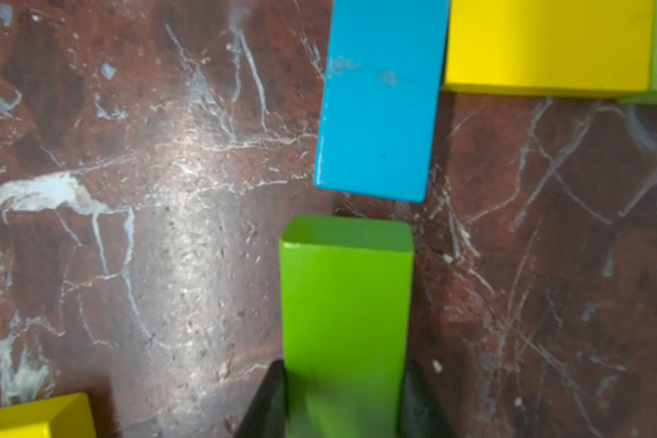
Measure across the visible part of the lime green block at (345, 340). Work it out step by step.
Actual size ≈ 2.9 cm
Edge pixels: (283, 335), (405, 345)
Size in pixels = √((405 - 283)² + (345 - 335)²) = 122 px
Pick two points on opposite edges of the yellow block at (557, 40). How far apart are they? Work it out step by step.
Actual size ≈ 5.0 cm
Edge pixels: (448, 37), (651, 43)
Size in pixels = √((651 - 448)² + (43 - 37)²) = 203 px
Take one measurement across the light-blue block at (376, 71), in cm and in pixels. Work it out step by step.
Actual size ≈ 2.9 cm
Edge pixels: (327, 65), (440, 79)
Size in pixels = √((440 - 327)² + (79 - 65)²) = 114 px
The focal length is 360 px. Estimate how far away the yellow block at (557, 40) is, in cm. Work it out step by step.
Distance from the camera = focal length × actual size / size in pixels = 360 × 5.0 / 203 = 8.9 cm
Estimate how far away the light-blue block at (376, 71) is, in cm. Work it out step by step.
Distance from the camera = focal length × actual size / size in pixels = 360 × 2.9 / 114 = 9.2 cm
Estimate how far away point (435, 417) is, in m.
0.07
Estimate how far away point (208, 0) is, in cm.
10.8
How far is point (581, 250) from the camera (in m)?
0.10
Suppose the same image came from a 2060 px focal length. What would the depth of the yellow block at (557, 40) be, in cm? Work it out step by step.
Distance from the camera = focal length × actual size / size in pixels = 2060 × 5.0 / 203 = 50.7 cm
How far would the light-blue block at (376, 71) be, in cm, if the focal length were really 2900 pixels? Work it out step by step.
Distance from the camera = focal length × actual size / size in pixels = 2900 × 2.9 / 114 = 73.8 cm
